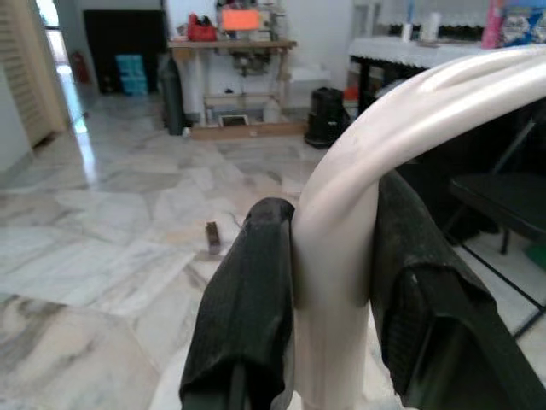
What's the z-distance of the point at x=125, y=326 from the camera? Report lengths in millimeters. Depth: 1077 mm.
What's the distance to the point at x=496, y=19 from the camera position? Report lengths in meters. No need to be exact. Roughly 1.40 m.
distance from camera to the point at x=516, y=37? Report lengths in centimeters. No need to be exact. The camera is 137 cm from the point at x=516, y=37.
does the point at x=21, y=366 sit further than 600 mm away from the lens yes
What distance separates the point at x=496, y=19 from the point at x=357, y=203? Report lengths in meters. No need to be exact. Around 1.76 m, point to point.
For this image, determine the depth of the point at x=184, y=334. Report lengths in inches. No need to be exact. The depth is 41 in.
